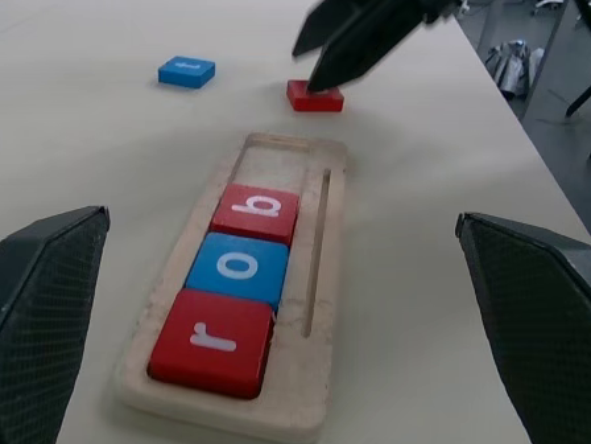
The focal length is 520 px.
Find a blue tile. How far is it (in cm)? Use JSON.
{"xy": [238, 266], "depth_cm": 18.8}
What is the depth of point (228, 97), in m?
0.347
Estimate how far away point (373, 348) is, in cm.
17.3
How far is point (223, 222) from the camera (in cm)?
21.1
